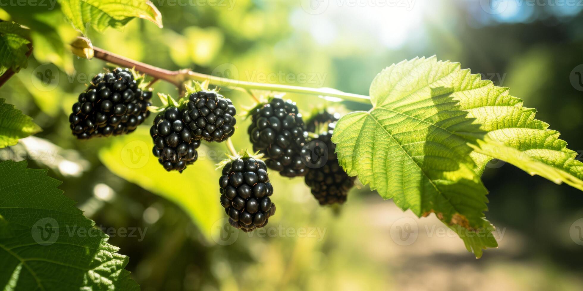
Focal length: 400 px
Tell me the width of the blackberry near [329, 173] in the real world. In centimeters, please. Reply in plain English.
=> The width across the blackberry near [329, 173] works out to 1.6cm.
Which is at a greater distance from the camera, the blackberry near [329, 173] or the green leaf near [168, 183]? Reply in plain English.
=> Comparing the blackberry near [329, 173] with the green leaf near [168, 183], the object at greater depth is the green leaf.
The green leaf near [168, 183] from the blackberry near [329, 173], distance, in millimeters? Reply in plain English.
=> Going straight from the green leaf near [168, 183] to the blackberry near [329, 173] covers 81mm.
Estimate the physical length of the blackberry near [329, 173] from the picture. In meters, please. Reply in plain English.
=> The physical length of the blackberry near [329, 173] comes to roughly 0.030m.
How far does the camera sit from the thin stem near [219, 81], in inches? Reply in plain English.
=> From the lens, the thin stem near [219, 81] is about 4.9in away.
